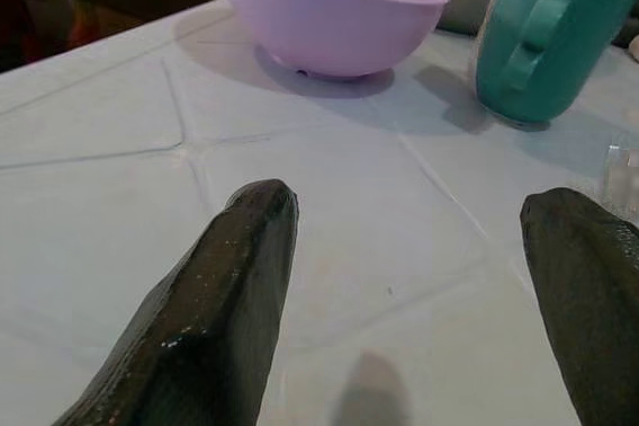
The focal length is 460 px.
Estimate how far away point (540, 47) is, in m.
0.258
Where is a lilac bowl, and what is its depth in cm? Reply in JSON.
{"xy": [333, 9], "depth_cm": 23.5}
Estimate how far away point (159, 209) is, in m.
0.160
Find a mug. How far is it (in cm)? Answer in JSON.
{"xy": [556, 15], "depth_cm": 24.9}
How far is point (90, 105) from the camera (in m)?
0.200
